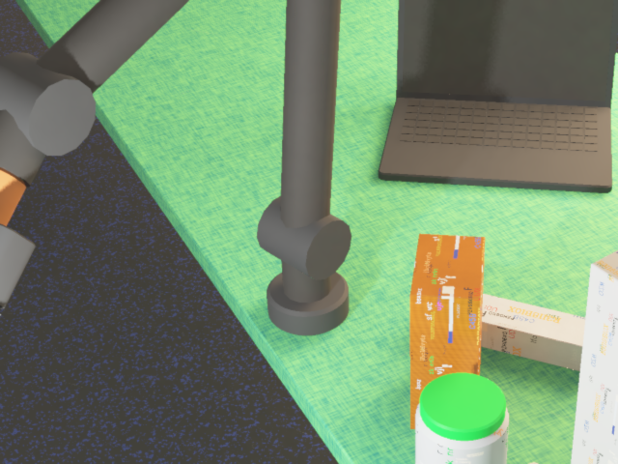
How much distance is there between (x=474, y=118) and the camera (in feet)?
5.825

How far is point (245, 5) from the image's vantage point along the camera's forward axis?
2131 mm

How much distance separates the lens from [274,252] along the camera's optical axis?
4.603 feet

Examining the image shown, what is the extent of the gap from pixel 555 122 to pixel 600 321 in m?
0.737

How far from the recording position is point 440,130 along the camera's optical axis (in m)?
1.755

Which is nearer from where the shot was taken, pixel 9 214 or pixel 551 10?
pixel 9 214

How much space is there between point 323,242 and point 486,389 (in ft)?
0.897

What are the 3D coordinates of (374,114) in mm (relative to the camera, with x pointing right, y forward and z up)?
(93, 1822, 167)

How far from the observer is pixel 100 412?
233.4 centimetres

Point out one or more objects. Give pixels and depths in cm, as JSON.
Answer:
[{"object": "jar", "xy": [462, 421], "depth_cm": 115.4}]

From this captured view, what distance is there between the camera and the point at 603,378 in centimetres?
109.0

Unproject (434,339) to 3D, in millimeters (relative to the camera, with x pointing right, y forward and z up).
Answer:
(121, 1233, -104)

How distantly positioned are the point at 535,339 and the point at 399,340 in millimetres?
152

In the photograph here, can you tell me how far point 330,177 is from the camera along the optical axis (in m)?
1.361

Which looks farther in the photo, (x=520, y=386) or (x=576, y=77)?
(x=576, y=77)

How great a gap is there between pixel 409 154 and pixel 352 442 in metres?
0.528

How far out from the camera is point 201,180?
5.596 ft

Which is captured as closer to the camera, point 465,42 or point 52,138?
point 52,138
